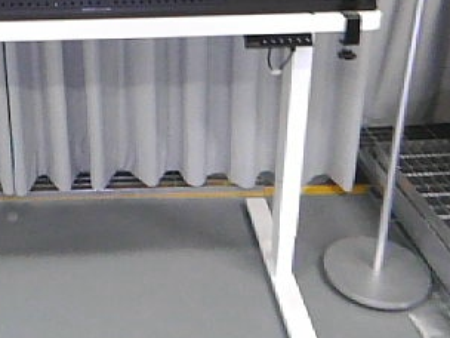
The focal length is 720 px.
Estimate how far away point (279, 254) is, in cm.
191.3
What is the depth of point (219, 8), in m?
1.350
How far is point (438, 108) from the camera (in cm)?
251.7
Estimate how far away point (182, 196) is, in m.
2.322
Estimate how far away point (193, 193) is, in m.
2.319
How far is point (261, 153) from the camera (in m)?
2.355
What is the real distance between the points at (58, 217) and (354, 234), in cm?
87.9
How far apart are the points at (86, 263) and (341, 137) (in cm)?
87.2
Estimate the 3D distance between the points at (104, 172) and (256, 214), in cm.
49.1
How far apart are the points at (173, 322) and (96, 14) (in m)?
0.881
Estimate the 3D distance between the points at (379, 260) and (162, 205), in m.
0.677
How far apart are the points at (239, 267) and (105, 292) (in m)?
0.381
